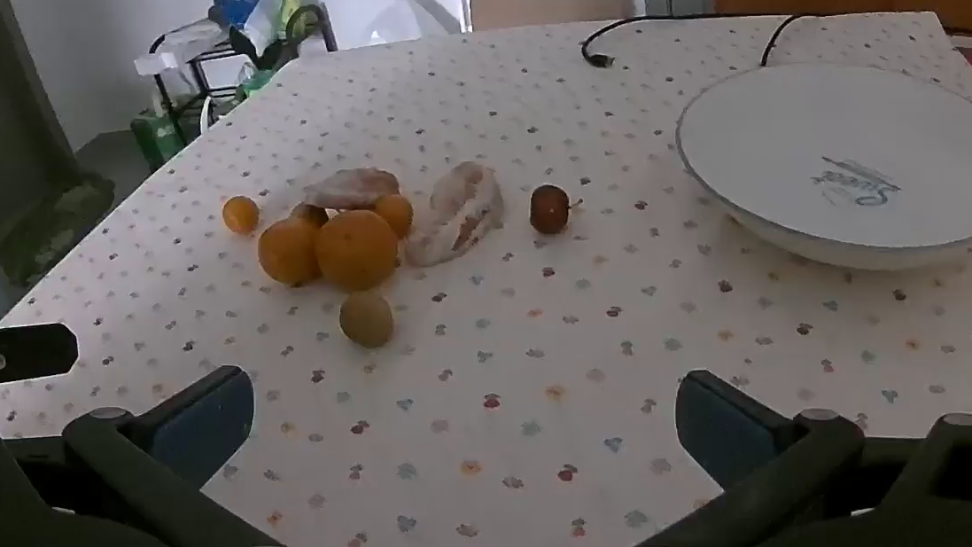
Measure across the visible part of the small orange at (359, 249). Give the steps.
Real size: about 4.3 cm
Edge pixels: (318, 260), (397, 241)
Apparent size = sqrt((397 - 318)^2 + (260 - 241)^2) = 81 px
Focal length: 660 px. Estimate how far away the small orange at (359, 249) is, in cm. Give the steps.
Distance from the camera = focal length * real size / apparent size = 660 * 4.3 / 81 = 35.0 cm
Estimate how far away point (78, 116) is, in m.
2.504
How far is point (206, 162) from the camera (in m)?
0.533
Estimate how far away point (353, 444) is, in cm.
26.2
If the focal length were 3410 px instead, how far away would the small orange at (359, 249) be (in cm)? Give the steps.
Distance from the camera = focal length * real size / apparent size = 3410 * 4.3 / 81 = 181.0 cm
